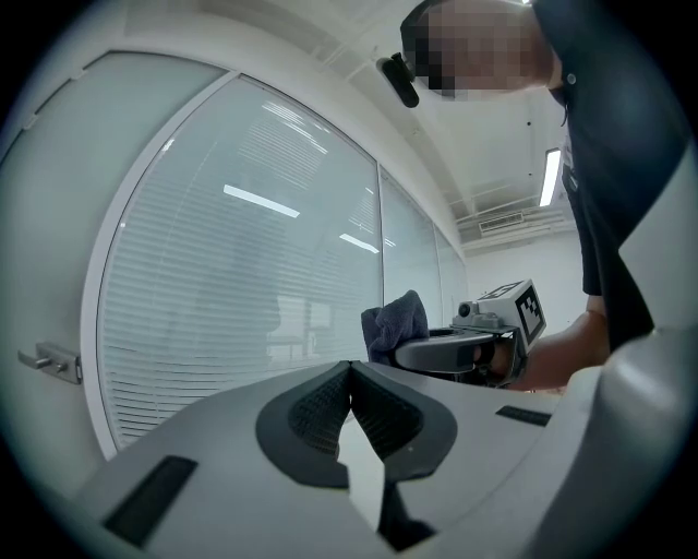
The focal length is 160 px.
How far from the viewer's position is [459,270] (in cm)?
250.8

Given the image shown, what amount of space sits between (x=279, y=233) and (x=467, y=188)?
3.18m

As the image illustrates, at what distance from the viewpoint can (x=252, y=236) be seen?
0.47m

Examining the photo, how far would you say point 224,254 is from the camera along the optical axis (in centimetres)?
40.7

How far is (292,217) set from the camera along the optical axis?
1.886 ft

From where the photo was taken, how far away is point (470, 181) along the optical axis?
2112 millimetres

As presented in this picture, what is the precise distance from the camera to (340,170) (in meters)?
0.79

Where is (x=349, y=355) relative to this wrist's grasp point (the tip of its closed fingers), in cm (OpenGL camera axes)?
(-0.9, -26.3, -55.7)

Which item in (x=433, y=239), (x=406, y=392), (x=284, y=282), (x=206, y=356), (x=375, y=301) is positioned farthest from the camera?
(x=433, y=239)

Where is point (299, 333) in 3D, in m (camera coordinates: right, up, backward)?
(-0.172, -0.180, -0.537)

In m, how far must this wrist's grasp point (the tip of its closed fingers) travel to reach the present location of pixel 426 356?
0.06

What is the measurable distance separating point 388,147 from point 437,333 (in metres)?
1.76

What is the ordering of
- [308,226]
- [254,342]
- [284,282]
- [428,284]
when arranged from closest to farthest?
[254,342] < [284,282] < [308,226] < [428,284]

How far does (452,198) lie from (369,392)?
11.426 ft

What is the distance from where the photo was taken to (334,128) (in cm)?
81.5

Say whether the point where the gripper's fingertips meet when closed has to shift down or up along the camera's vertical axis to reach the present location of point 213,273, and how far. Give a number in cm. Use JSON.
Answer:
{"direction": "up", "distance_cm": 7.5}

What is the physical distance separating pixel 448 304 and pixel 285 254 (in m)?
1.86

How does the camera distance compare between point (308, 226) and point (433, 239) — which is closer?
point (308, 226)

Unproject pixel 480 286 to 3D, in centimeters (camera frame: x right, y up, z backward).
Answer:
(260.4, -10.9, -278.8)

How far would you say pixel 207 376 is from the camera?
0.33 metres

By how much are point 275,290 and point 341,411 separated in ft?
1.57

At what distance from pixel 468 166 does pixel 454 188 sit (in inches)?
19.45

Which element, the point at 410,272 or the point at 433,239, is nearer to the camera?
the point at 410,272

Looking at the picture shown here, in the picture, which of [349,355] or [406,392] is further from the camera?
[349,355]

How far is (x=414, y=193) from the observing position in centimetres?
148.9

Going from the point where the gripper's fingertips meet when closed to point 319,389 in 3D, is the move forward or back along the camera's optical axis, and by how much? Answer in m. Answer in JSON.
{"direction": "back", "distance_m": 0.036}

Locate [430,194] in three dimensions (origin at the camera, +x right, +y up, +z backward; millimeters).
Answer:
(1059, 1136, -1901)
